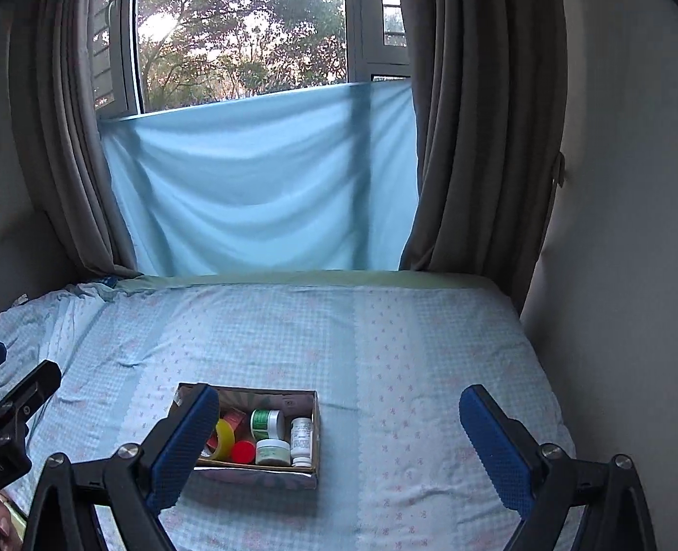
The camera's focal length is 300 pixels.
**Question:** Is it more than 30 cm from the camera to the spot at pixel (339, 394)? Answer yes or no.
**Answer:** yes

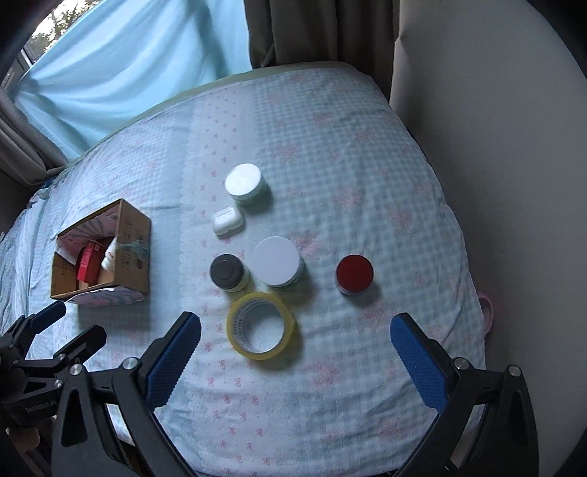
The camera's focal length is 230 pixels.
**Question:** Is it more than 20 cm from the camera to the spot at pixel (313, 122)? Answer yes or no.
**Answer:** yes

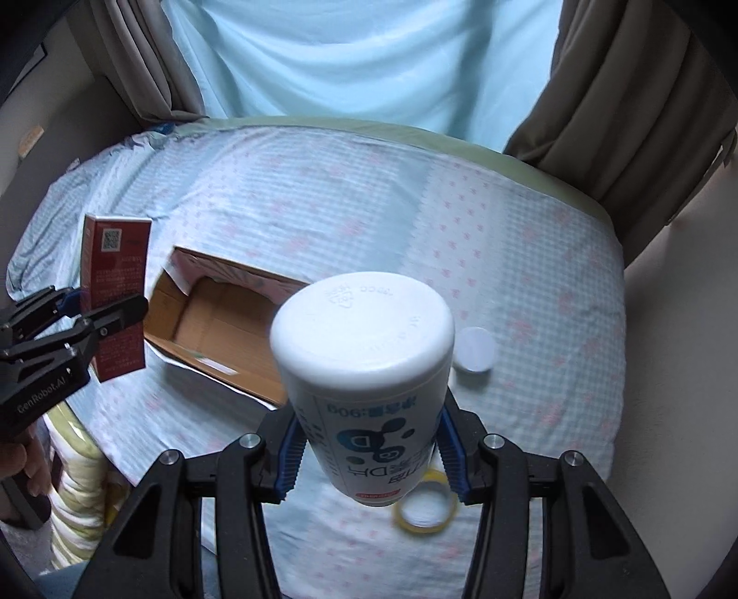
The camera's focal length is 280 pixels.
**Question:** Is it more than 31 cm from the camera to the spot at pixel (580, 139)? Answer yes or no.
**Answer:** yes

